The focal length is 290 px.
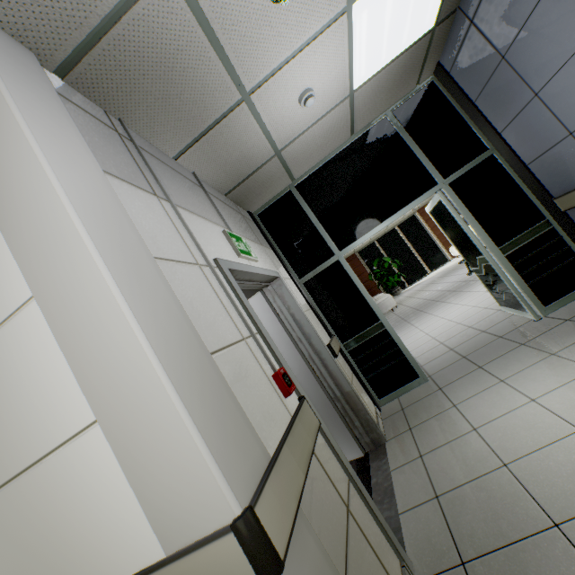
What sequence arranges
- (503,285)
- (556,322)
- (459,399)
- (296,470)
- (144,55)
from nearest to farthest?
1. (296,470)
2. (144,55)
3. (459,399)
4. (556,322)
5. (503,285)

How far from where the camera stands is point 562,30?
2221 mm

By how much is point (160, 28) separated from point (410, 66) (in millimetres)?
2944

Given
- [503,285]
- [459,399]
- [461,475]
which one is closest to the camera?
[461,475]

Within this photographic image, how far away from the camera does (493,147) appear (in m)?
3.59

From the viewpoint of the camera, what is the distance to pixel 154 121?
2.07m

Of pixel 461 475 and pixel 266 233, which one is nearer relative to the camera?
pixel 461 475

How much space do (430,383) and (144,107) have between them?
407 centimetres

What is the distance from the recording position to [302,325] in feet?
10.6

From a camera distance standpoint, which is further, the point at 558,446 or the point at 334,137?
the point at 334,137

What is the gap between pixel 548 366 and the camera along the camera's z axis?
2.57 m

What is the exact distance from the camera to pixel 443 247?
15656 millimetres

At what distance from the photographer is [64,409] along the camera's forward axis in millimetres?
996

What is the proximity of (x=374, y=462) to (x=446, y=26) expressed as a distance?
179 inches

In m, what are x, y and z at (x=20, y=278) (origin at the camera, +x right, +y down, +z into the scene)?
(-0.97, -0.03, 1.04)

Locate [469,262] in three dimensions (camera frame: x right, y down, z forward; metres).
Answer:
(2.81, -0.38, 4.44)

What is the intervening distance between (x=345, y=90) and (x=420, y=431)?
11.7 ft

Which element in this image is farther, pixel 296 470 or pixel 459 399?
pixel 459 399

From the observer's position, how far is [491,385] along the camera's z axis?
9.22 ft

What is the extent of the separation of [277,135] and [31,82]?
217 cm

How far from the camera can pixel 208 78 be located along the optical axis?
2.02m

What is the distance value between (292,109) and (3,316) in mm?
2757

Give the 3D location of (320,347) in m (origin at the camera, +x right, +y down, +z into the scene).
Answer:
(0.36, 0.66, 3.19)
